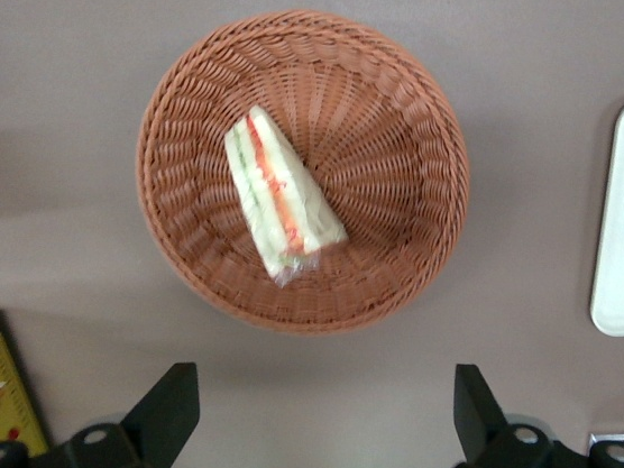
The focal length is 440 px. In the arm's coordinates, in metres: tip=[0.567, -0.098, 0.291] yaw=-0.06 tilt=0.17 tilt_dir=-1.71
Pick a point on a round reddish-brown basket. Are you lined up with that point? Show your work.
Round reddish-brown basket: at (363, 112)
Spot straight below the gripper: (351, 190)
Offset right in the picture ≈ 0.012 m
Offset up in the picture ≈ 0.073 m
Picture right, in the arm's axes = (cos(yaw), sin(yaw)) = (cos(-0.06), sin(-0.06)) = (0.998, -0.060)
Picture up, in the arm's axes = (-sin(yaw), cos(yaw)) = (0.060, 0.998)
Move = offset right · picture right + offset up · picture up = 0.012 · (0.998, -0.060) + 0.073 · (0.060, 0.998) = (0.016, 0.072) m
Goal = tip + move = (0.567, -0.098) + (0.016, 0.072) = (0.583, -0.026) m
Distance to move = √(0.016² + 0.072²) = 0.074 m
Lined up (within 0.02 m)? 0.074 ≥ 0.02, so no
